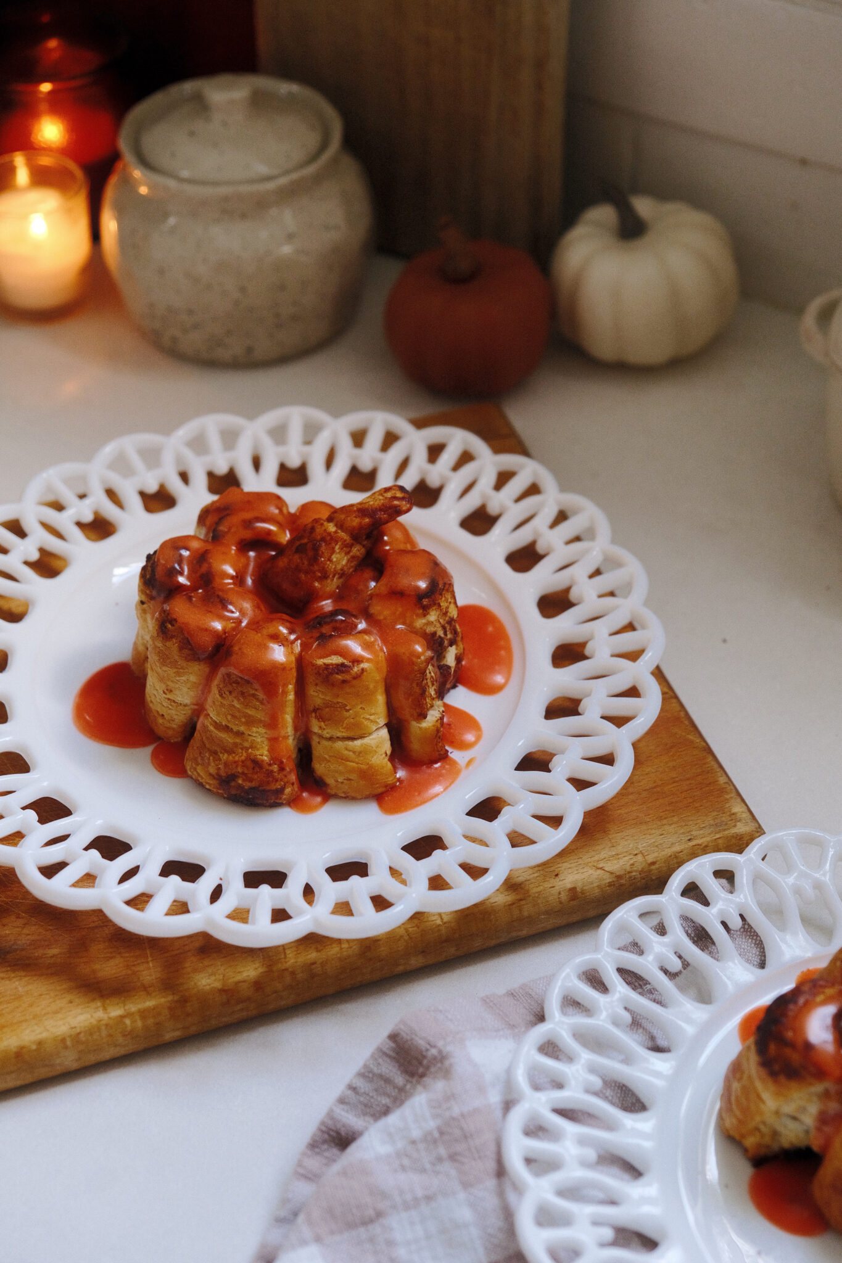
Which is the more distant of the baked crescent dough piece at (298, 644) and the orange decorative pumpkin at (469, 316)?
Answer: The orange decorative pumpkin
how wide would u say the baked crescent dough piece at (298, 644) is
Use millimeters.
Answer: About 108 millimeters
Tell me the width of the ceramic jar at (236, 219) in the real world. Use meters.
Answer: About 0.134 meters
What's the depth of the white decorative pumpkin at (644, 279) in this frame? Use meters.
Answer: About 0.884 meters
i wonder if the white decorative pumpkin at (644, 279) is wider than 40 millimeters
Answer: Yes
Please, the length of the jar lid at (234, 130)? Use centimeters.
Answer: About 8.5 centimeters
